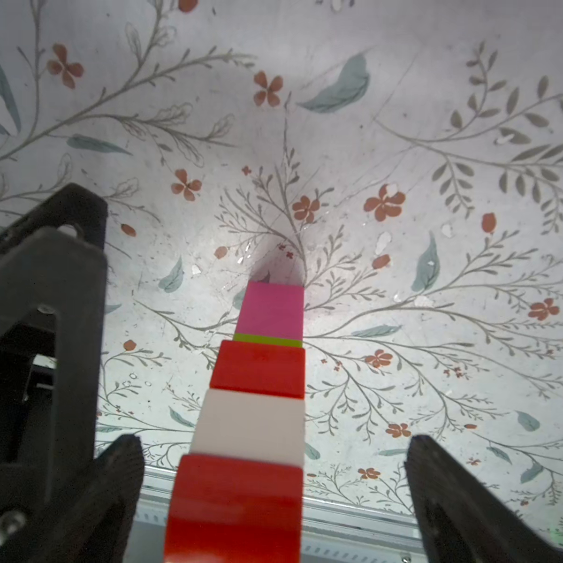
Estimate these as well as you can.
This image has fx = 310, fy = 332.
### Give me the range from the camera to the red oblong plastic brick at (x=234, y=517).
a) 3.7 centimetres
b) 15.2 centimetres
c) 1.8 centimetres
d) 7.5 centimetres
d

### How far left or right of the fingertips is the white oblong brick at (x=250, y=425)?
left 0.7 centimetres

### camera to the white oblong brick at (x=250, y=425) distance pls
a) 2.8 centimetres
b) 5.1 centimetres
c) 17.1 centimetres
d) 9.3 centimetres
d

